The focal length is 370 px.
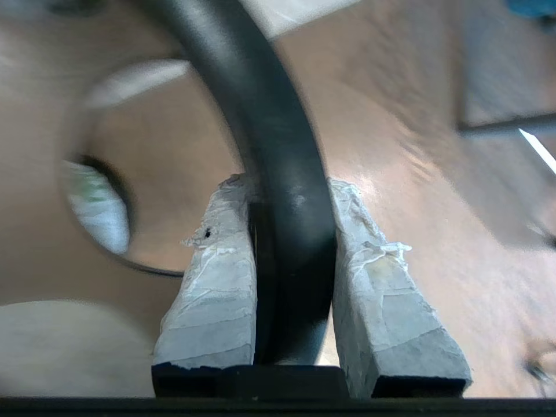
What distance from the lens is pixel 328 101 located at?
0.886 m

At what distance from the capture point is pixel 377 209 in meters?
0.907

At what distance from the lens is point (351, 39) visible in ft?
2.942

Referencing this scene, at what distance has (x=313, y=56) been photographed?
34.58 inches

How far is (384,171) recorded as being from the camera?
91.9 centimetres

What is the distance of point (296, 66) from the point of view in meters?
0.860

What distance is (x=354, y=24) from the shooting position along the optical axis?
89.8 centimetres

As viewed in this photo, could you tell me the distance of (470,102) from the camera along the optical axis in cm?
100.6
